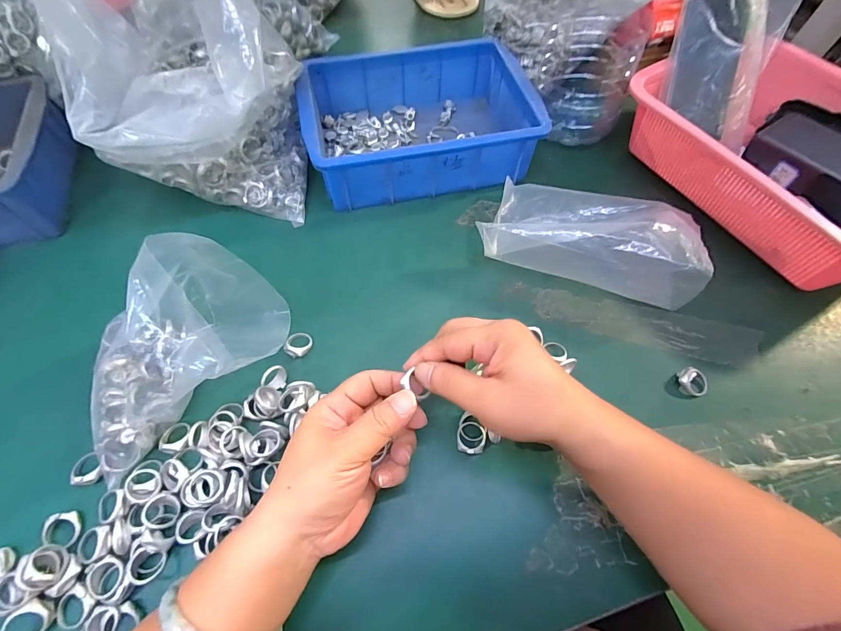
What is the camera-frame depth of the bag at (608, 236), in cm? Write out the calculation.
Opposite edges: (477, 221), (704, 288)
True size parallel to the image plane ≈ 23.1 cm
Size in pixels = √((704 − 477)² + (288 − 221)²) = 237 px
Focal length ≈ 390 px
Depth = focal length × true size ÷ size in pixels = 390 × 23.1 ÷ 237 = 38.0 cm
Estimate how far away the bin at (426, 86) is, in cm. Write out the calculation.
Opposite edges: (303, 139), (541, 99)
True size parallel to the image plane ≈ 27.7 cm
Size in pixels = √((541 − 303)² + (139 − 99)²) = 241 px
Depth = focal length × true size ÷ size in pixels = 390 × 27.7 ÷ 241 = 44.8 cm
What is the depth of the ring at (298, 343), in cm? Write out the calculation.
Opposite edges: (283, 346), (313, 346)
True size parallel to the image plane ≈ 2.6 cm
Size in pixels = 313 − 283 = 30 px
Depth = focal length × true size ÷ size in pixels = 390 × 2.6 ÷ 30 = 33.8 cm
